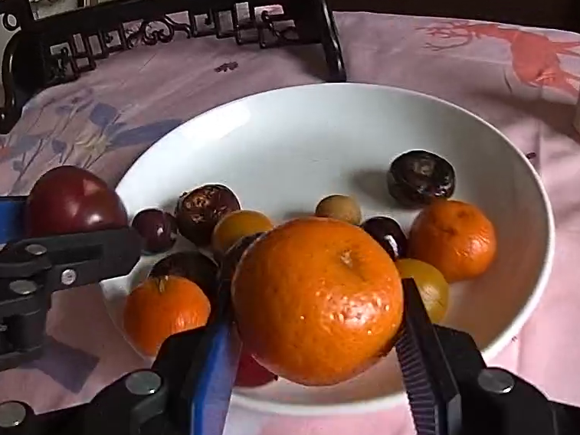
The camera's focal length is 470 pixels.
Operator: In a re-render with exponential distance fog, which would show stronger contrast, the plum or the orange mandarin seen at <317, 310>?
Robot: the orange mandarin
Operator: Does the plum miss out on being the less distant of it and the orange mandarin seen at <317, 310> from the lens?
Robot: yes
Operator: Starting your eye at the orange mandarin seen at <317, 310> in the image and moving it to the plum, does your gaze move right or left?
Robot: left
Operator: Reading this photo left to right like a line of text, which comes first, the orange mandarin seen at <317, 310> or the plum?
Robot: the plum
